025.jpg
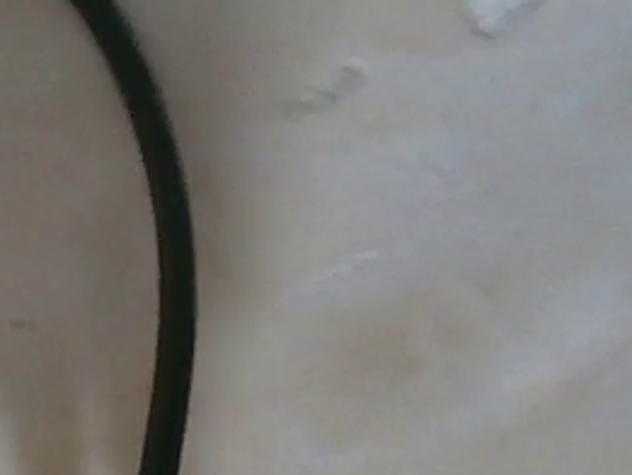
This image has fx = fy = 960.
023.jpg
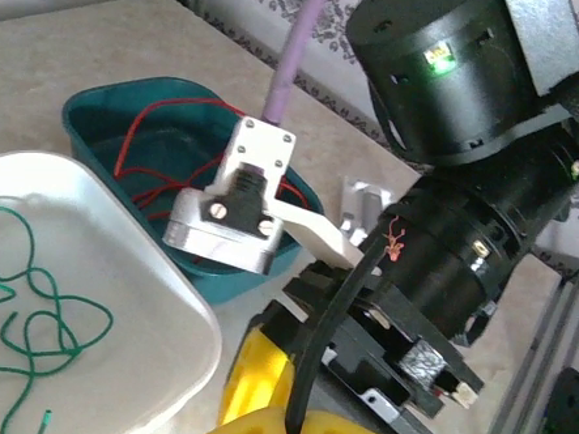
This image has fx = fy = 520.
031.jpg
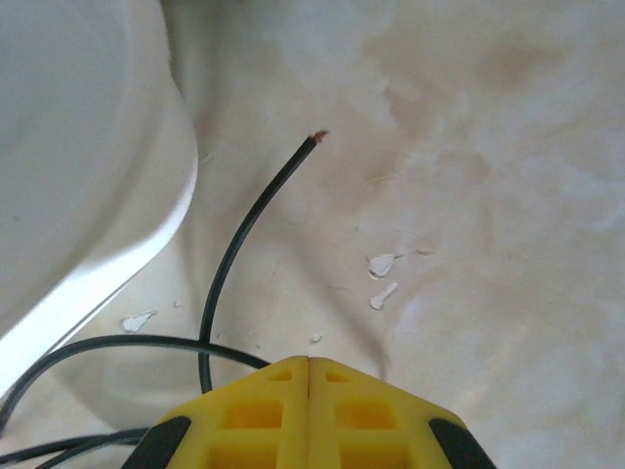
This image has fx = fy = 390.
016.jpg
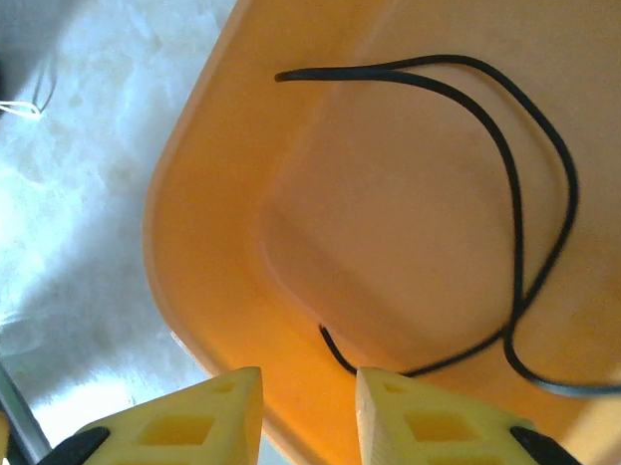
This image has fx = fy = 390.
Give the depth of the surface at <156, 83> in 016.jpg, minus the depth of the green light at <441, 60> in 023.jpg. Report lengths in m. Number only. 0.067
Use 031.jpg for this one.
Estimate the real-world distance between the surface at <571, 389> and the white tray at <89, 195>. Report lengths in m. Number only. 0.140
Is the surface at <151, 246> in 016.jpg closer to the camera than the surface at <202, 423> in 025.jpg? no
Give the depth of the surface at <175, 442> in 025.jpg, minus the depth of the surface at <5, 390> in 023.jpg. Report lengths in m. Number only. -0.248
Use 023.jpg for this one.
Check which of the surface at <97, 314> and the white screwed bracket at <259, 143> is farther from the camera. surface at <97, 314>
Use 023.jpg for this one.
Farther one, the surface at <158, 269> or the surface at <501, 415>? surface at <501, 415>
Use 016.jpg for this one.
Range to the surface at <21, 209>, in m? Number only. 0.294
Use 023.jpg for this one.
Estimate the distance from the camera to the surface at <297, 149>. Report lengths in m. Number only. 0.636
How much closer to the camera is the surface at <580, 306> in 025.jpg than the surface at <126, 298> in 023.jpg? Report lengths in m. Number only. 0.320
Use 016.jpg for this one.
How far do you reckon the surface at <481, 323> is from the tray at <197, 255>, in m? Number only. 0.122
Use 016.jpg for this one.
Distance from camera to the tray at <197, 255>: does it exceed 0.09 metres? yes
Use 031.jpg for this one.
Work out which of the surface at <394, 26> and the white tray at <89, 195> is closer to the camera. white tray at <89, 195>
